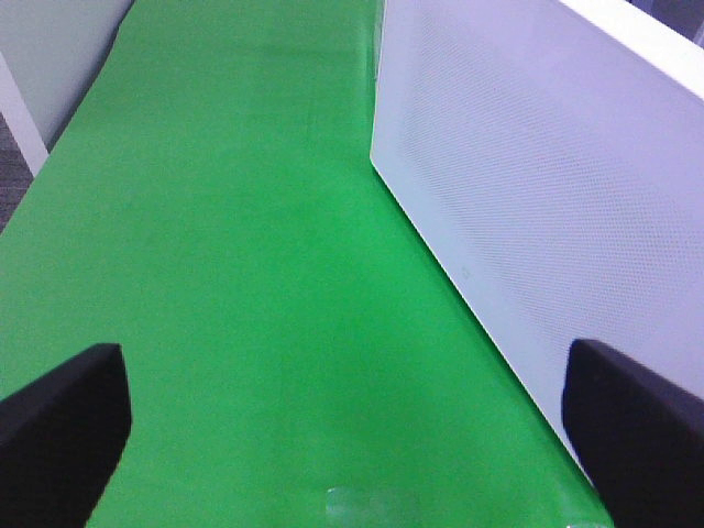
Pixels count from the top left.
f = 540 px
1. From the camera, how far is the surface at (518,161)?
32.1 centimetres from the camera.
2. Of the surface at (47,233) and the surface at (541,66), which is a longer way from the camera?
Probably the surface at (47,233).
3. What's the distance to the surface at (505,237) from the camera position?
Its depth is about 35.3 centimetres.
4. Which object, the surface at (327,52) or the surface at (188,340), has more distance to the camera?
Farther: the surface at (327,52)
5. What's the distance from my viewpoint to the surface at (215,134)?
The surface at (215,134) sits about 57.0 centimetres away.
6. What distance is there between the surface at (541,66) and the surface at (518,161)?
Somewhere around 5.7 centimetres.
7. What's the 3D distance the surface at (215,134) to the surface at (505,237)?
Close to 34.3 centimetres.
